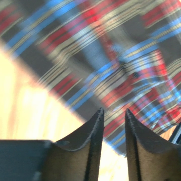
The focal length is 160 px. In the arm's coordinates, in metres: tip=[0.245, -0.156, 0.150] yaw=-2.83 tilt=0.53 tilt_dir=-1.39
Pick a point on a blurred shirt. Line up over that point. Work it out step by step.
Blurred shirt: at (133, 68)
Spot straight below the gripper: (108, 75)
Offset right in the image ≈ 0.041 m
Offset up in the image ≈ 0.012 m
Image right, in the arm's axes = (cos(yaw), sin(yaw)) = (cos(-2.83), sin(-2.83)) = (-0.952, -0.307)
Image up, in the arm's axes = (-sin(yaw), cos(yaw)) = (0.307, -0.952)
Move = offset right × image right + offset up × image up = 0.041 × (-0.952, -0.307) + 0.012 × (0.307, -0.952) = (-0.035, -0.024) m
Goal = tip + move = (0.245, -0.156) + (-0.035, -0.024) = (0.210, -0.180) m
Length of the move = √((-0.035)² + (-0.024)²) = 0.042 m
Lined up before moving (within 0.02 m)? 0.042 ≥ 0.02, so no
